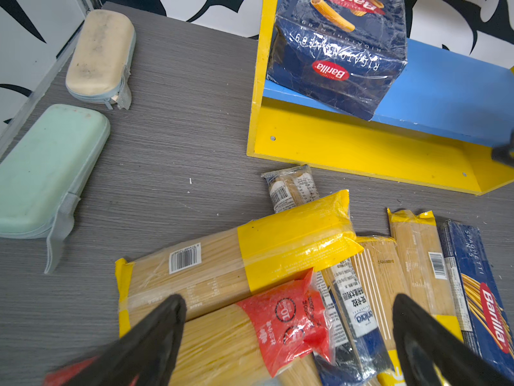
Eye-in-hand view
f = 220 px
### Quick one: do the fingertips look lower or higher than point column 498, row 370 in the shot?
Higher

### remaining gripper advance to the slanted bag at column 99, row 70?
About 0.313 m

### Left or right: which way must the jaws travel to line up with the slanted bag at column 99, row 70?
Left

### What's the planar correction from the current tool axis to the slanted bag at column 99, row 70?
Left by 0.285 m, then up by 0.086 m

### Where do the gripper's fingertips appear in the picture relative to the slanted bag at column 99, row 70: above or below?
Below

